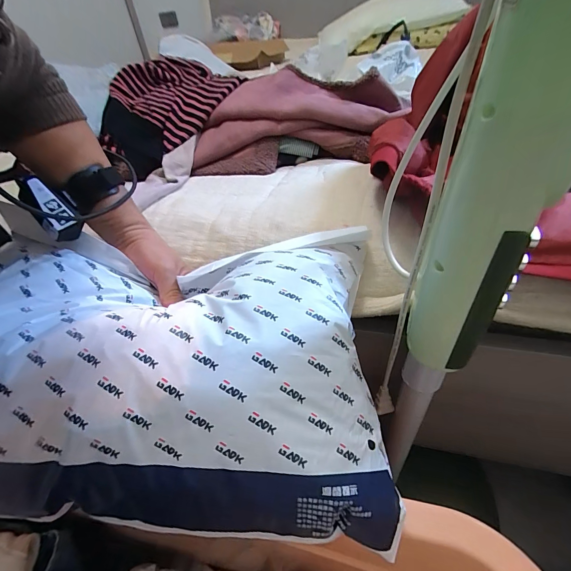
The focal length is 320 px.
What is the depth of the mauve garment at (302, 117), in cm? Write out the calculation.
Edges: (200, 133), (405, 107)
Actual span ~ 39.3 cm
Apparent span = sqrt((405 - 200)**2 + (133 - 107)**2) = 207 px
Depth = focal length * actual span / apparent span = 320 * 39.3 / 207 = 60.8 cm
